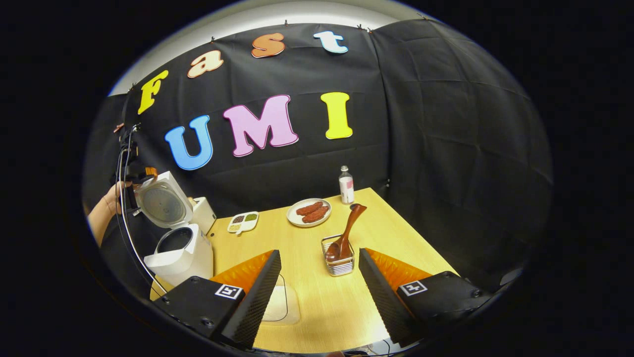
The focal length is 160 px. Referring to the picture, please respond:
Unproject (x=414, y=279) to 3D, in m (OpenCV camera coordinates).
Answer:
(0.065, 0.075, 0.071)

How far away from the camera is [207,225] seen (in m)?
0.654

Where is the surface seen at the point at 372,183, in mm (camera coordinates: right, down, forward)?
(361, 16, 1003)

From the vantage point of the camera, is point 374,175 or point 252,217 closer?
point 252,217

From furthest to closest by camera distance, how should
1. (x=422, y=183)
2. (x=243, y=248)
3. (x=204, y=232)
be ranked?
(x=422, y=183) > (x=204, y=232) > (x=243, y=248)

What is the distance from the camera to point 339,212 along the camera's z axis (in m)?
0.677

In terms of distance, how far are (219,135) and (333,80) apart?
0.713 metres

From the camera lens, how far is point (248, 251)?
1.695 feet

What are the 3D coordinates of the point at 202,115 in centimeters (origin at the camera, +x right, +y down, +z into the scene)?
(-63.1, -41.0, 61.3)

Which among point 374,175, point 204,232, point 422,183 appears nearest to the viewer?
point 204,232

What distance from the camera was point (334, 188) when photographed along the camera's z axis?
950 millimetres

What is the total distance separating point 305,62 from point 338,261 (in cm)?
104.0

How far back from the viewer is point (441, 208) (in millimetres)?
673

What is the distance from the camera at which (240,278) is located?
0.082 m

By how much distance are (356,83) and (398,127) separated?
39.6 centimetres

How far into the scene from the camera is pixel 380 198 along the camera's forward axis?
70.6 cm

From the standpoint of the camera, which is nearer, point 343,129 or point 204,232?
point 204,232

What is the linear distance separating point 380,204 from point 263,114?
75.6 cm

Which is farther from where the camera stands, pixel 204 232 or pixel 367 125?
pixel 367 125

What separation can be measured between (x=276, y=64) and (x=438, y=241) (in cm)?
150.1

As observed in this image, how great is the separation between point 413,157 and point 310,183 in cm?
63.5

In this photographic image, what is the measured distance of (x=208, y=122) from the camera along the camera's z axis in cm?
64.4

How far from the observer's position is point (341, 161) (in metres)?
0.899
